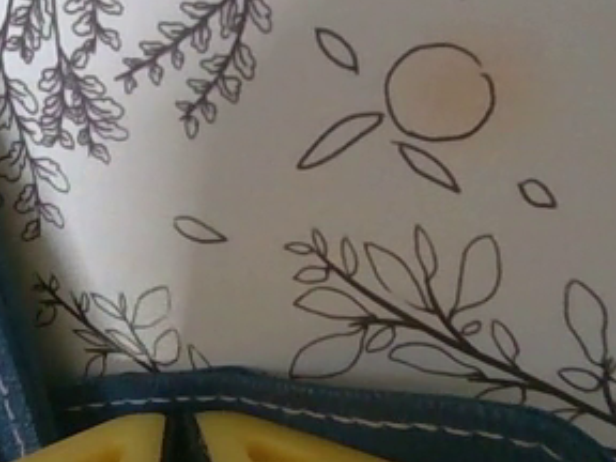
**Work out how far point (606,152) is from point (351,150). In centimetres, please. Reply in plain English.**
The 3D distance between point (606,152) and point (351,150) comes to 2.1 cm.

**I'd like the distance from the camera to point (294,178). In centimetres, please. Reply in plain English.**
The range from the camera to point (294,178) is 8.0 cm.

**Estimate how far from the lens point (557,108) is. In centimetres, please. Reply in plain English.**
From where the picture was taken, point (557,108) is about 7.1 cm away.

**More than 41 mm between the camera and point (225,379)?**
yes

